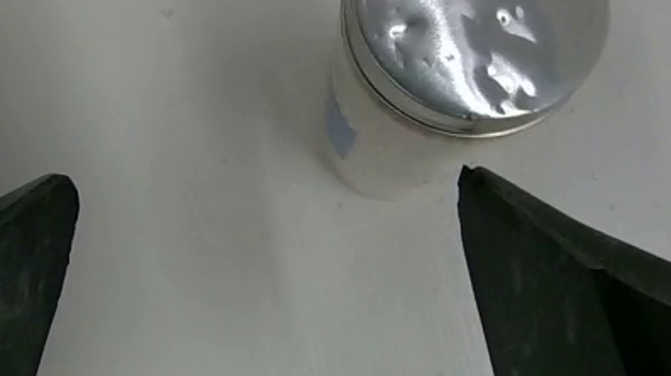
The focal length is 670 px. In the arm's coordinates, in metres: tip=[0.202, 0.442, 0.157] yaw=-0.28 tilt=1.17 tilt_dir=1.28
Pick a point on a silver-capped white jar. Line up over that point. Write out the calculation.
Silver-capped white jar: at (466, 34)
Going straight down, the gripper lands at: (270, 240)
Error right in the picture ≈ 0.042 m
Error up in the picture ≈ 0.030 m
Picture right, in the arm's axes = (cos(yaw), sin(yaw)) = (cos(-0.28), sin(-0.28)) = (0.961, -0.276)
Picture up, in the arm's axes = (-sin(yaw), cos(yaw)) = (0.276, 0.961)
Move = error right × picture right + error up × picture up = 0.042 × (0.961, -0.276) + 0.030 × (0.276, 0.961) = (0.049, 0.017) m
Goal = tip + move = (0.202, 0.442) + (0.049, 0.017) = (0.251, 0.459) m
Distance to move = √(0.049² + 0.017²) = 0.052 m
Lined up before moving (within 0.02 m)? 0.052 ≥ 0.02, so no
